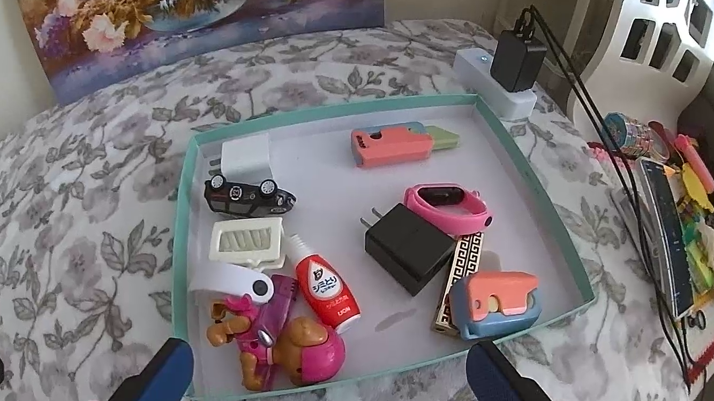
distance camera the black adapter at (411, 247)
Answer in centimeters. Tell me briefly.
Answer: The camera sees the black adapter at (411, 247) at a depth of 20.9 centimeters.
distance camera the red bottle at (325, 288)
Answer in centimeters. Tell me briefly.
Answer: From the lens, the red bottle at (325, 288) is about 20.8 centimeters away.
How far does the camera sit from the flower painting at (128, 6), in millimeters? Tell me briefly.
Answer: From the lens, the flower painting at (128, 6) is about 331 millimeters away.
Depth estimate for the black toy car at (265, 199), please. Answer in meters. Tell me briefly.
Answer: The black toy car at (265, 199) is at a depth of 0.236 meters.
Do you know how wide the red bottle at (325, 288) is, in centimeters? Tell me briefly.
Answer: The width of the red bottle at (325, 288) is 2.6 centimeters.
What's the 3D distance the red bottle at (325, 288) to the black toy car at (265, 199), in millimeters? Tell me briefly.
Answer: From the red bottle at (325, 288) to the black toy car at (265, 199) it is 80 millimeters.
